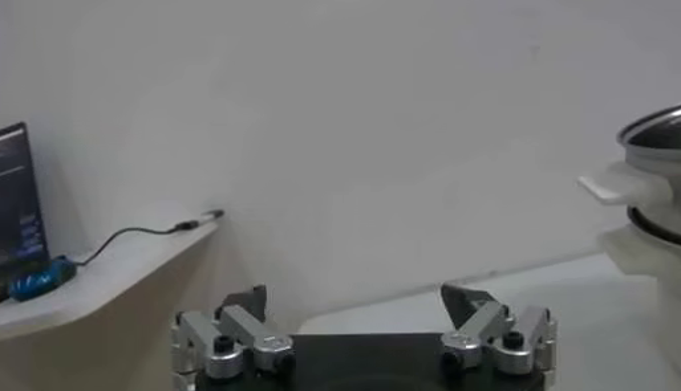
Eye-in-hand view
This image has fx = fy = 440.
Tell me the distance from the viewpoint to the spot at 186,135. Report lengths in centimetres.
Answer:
About 74.1 cm.
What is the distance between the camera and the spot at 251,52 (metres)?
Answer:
About 0.699 m.
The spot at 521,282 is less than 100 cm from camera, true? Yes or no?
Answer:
Yes.
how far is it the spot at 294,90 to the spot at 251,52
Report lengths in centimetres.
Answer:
About 9.3 cm.
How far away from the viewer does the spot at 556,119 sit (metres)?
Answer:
About 0.649 m.
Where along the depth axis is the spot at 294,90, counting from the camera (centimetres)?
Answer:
About 70.0 cm.
